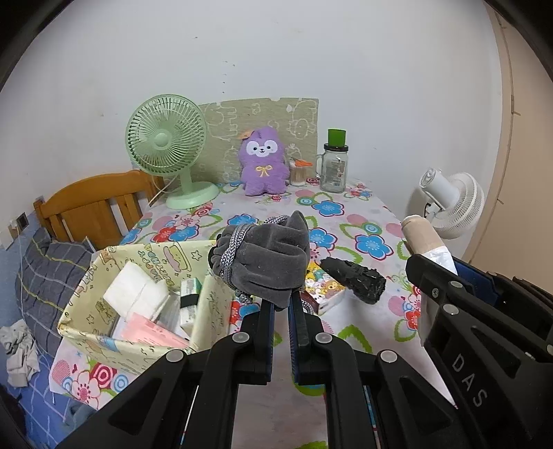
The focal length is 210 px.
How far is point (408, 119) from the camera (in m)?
0.60
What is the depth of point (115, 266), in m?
0.26
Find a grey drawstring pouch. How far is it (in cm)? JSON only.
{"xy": [271, 256], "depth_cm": 10.9}
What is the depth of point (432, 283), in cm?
9.0
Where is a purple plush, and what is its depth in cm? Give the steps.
Position in the image: (265, 170)
Endpoints: (241, 164), (284, 158)
Size in the image = √((284 − 241)² + (164 − 158)²) = 43 px
Actual size ≈ 12.6 cm
Distance from the camera = focal length × actual size ÷ size in the image = 210 × 12.6 ÷ 43 = 61.5 cm
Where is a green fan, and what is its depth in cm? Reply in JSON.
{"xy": [166, 133], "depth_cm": 39.6}
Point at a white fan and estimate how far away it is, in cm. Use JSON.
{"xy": [458, 198], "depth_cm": 57.0}
